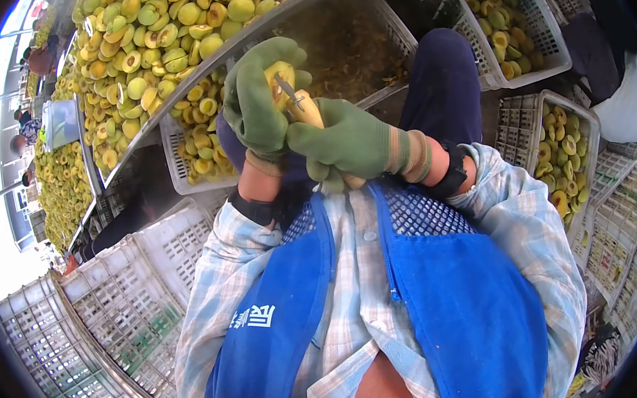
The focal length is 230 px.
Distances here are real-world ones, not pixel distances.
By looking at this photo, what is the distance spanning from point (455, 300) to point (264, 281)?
0.159m

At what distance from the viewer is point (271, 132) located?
202 millimetres

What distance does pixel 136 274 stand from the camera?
420mm

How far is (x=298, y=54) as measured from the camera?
7.85 inches

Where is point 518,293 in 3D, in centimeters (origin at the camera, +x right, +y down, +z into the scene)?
(15.4, 7.8, 11.7)

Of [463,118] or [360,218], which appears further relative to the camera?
[463,118]

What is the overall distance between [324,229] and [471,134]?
28.8 cm

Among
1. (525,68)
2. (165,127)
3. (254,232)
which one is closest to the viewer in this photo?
(254,232)

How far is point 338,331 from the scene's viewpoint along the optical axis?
0.134m

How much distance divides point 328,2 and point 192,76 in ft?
1.569

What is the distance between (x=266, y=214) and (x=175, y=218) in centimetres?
47.4

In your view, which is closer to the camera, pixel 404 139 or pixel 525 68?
pixel 404 139

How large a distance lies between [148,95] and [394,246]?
1.869ft

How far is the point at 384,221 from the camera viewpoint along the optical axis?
0.186 metres

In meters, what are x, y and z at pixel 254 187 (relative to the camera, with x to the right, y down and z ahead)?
(-0.075, -0.013, 0.267)

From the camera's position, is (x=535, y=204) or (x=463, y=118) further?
(x=463, y=118)

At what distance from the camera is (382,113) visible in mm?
707

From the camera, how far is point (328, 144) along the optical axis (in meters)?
0.196

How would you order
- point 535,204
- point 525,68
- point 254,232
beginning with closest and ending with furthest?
1. point 535,204
2. point 254,232
3. point 525,68

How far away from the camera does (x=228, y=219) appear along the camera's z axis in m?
0.279

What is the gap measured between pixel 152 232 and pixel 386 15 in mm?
803

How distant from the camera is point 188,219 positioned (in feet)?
2.059

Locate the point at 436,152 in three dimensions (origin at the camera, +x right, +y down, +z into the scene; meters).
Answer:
(0.116, -0.045, 0.203)
